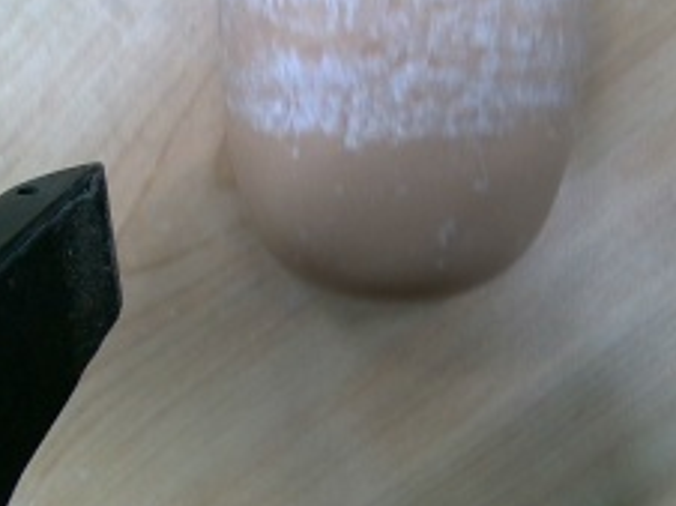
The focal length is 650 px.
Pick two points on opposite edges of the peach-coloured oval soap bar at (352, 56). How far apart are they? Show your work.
True size ≈ 5.4 cm
Opposite edges: (225, 56), (581, 56)
Apparent size = 581 - 225 = 356 px
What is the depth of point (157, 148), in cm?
12.4
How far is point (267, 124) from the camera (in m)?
0.099
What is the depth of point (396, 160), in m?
0.098
